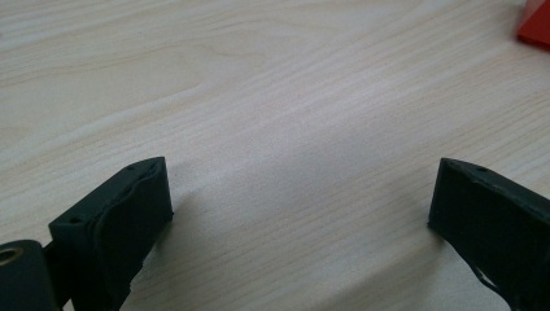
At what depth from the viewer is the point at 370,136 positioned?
0.113 meters

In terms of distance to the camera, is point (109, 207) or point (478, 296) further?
point (478, 296)

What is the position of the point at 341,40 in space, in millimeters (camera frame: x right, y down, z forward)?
(33, -56, 137)

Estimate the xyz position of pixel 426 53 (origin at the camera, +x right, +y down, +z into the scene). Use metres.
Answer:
(0.072, -0.048, 0.132)

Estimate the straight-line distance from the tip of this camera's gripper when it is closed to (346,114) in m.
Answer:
0.032

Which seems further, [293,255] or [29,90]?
[29,90]

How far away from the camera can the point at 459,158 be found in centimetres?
10.9

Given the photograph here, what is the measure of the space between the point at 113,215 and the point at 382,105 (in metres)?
0.106

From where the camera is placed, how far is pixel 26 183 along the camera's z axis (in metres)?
0.106

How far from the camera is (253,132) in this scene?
115mm

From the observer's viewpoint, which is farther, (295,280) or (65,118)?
(65,118)

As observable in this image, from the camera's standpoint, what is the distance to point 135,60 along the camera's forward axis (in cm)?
13.3

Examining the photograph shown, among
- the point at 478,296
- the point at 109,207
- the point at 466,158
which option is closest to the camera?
the point at 109,207

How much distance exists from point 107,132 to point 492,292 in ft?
0.490

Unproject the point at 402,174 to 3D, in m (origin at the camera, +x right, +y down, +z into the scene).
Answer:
(0.048, 0.007, 0.106)

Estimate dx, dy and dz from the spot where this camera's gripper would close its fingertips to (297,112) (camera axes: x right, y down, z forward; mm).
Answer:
(0, -26, 5)

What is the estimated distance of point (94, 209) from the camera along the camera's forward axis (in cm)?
6.1

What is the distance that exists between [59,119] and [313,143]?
0.107 meters

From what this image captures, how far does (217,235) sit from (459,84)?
0.396 feet

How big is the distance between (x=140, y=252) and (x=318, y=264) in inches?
2.13

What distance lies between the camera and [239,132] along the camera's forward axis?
0.115 metres

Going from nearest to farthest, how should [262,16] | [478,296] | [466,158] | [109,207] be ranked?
[109,207], [478,296], [466,158], [262,16]

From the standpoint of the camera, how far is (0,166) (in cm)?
10.9

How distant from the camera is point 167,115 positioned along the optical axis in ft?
0.389

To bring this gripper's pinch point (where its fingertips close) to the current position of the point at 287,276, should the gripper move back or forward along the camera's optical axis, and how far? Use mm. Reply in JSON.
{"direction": "back", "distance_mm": 22}

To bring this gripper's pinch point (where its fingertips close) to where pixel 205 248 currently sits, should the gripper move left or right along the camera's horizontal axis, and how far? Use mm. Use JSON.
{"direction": "left", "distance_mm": 33}

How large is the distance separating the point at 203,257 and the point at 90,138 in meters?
0.069
